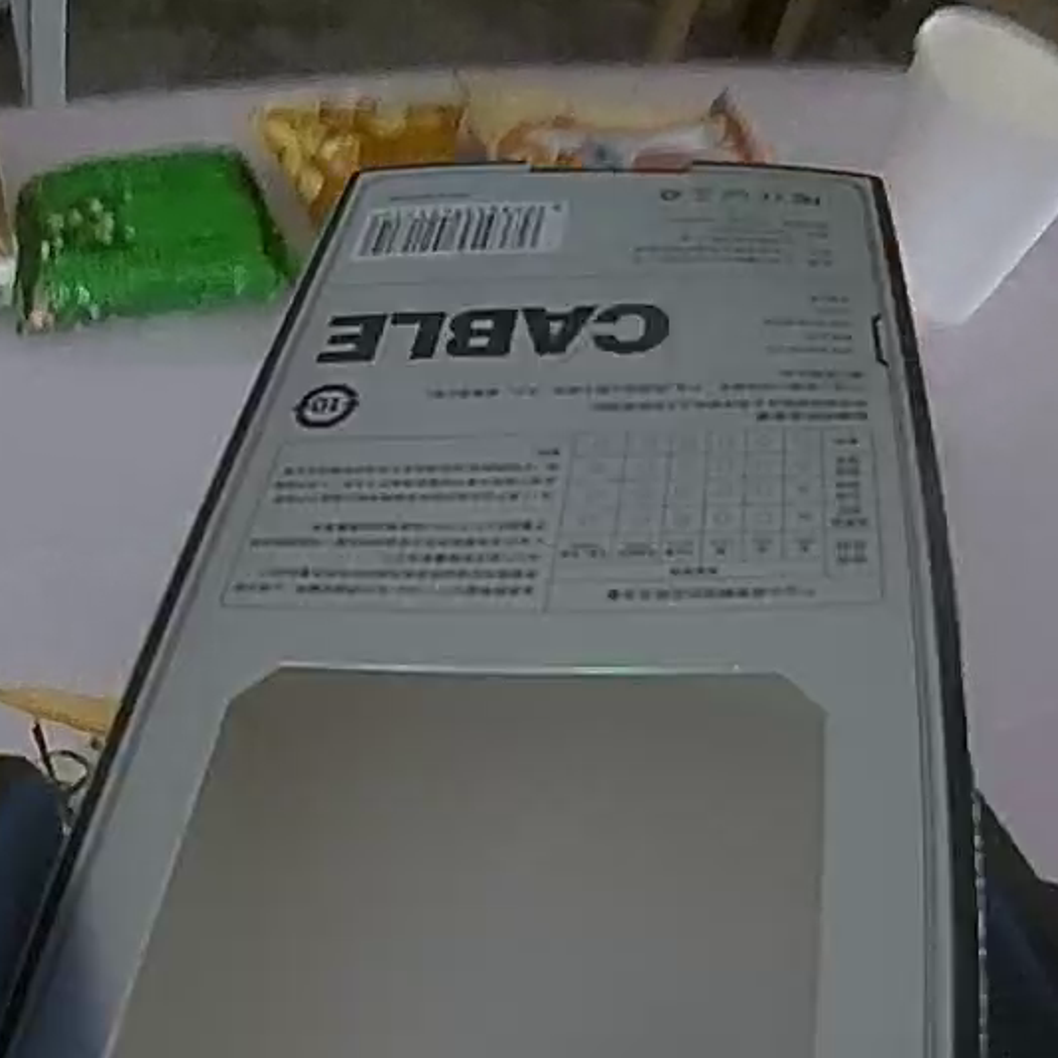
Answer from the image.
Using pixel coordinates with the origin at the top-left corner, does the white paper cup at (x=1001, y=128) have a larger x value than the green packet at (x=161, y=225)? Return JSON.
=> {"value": "yes"}
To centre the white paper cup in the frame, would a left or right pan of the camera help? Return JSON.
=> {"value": "right"}
